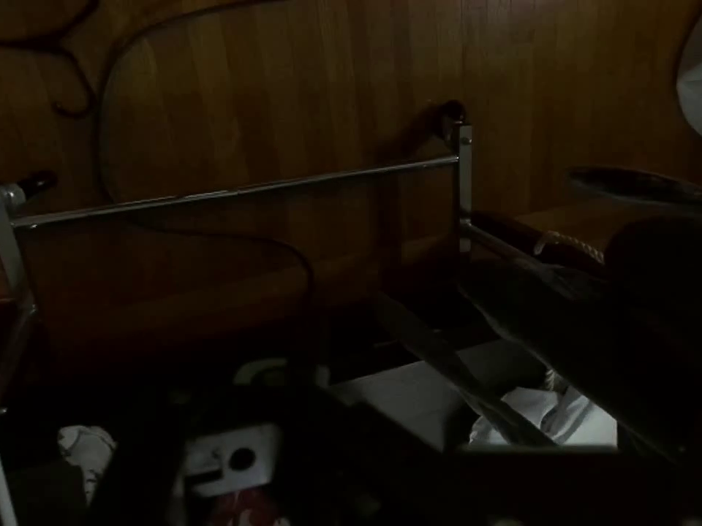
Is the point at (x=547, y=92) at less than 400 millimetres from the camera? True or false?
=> False.
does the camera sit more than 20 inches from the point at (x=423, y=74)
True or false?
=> True.
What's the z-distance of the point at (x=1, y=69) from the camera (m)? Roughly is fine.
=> 0.72 metres.
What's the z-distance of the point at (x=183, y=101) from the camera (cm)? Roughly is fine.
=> 81 centimetres.
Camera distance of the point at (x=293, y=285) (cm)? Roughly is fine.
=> 98 centimetres.
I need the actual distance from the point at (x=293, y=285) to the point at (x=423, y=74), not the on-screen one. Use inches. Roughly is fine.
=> 17 inches.
